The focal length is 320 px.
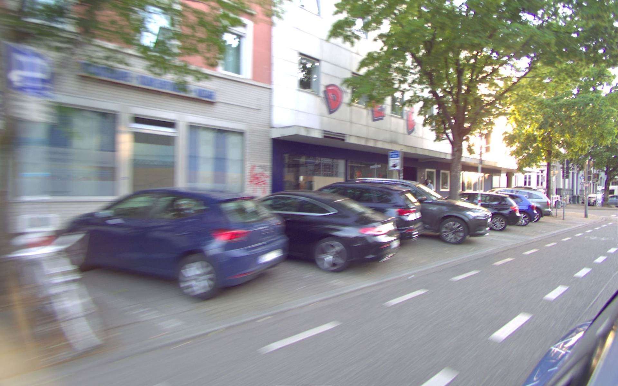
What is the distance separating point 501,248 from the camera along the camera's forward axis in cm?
874

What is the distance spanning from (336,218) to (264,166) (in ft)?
21.0

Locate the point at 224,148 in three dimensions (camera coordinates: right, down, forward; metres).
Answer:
(-2.77, -1.36, 11.04)

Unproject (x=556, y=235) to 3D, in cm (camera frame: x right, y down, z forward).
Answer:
(916, 162, 1165)

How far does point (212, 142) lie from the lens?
10755 millimetres

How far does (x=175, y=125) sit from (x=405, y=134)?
1222 cm

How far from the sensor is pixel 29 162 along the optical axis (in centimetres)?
775

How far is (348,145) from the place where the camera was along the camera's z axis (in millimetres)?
13905

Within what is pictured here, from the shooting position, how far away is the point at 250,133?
1146cm

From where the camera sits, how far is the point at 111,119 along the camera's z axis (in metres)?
8.85

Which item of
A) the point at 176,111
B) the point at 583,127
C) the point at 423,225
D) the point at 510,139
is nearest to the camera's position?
the point at 423,225

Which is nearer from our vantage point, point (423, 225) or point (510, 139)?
point (423, 225)

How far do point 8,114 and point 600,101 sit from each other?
23207 mm

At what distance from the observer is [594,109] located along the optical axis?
1775cm

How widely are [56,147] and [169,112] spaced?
2979 millimetres

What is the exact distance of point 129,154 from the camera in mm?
8983

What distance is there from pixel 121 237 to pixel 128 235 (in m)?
0.16

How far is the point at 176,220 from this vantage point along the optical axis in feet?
14.8

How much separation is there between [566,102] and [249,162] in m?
17.1

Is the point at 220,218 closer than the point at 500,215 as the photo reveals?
Yes

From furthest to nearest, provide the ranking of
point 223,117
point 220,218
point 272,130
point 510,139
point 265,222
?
point 510,139 > point 272,130 > point 223,117 > point 265,222 > point 220,218

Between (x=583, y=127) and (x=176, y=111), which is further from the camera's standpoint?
(x=583, y=127)

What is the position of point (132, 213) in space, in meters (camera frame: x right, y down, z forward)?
(-2.94, 0.39, 5.44)
